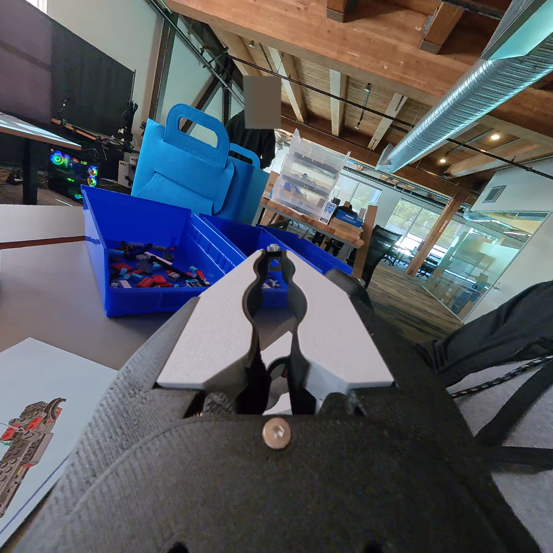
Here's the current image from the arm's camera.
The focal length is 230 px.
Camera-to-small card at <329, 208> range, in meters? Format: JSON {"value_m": 1.68}
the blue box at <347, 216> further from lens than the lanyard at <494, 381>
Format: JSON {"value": true}
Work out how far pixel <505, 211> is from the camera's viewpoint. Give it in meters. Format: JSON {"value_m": 4.82}
